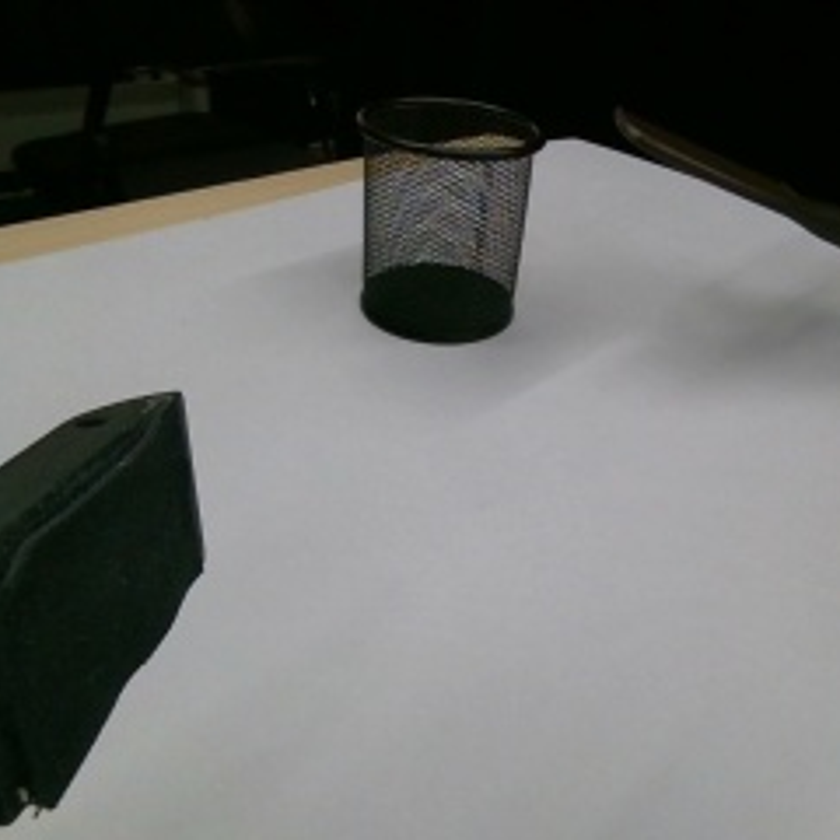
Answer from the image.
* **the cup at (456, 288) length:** 12.7 cm
